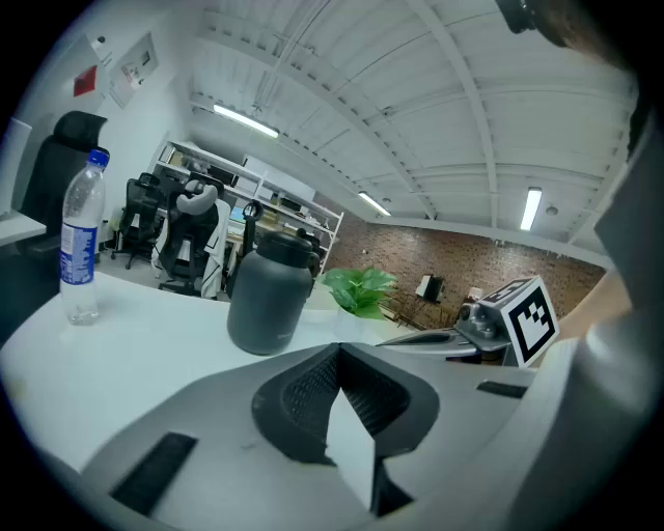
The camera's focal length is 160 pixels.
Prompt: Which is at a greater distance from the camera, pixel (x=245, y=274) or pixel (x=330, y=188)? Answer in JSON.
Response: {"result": "pixel (x=330, y=188)"}

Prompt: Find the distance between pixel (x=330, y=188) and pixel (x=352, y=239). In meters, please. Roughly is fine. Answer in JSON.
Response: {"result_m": 2.1}

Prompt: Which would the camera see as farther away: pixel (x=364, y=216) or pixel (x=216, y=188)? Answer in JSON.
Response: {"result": "pixel (x=364, y=216)"}

